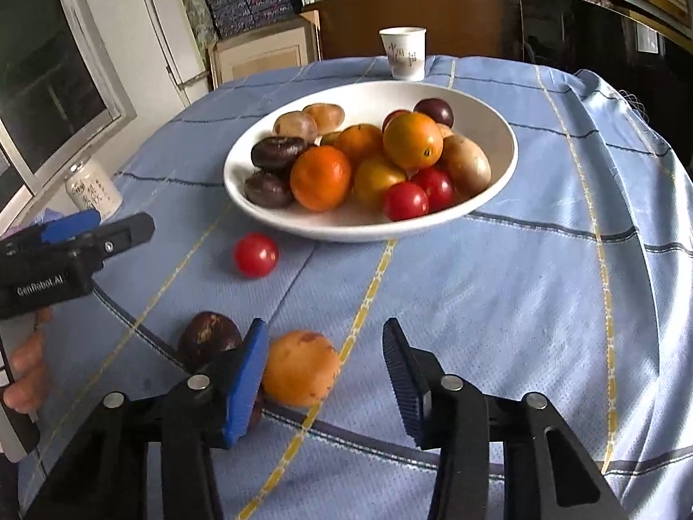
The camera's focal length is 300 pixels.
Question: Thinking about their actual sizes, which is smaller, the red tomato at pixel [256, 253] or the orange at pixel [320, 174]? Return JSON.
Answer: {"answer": "red tomato"}

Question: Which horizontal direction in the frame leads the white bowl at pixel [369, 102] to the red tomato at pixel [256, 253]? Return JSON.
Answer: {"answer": "left"}

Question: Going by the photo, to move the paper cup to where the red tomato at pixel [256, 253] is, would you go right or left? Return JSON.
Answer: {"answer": "left"}

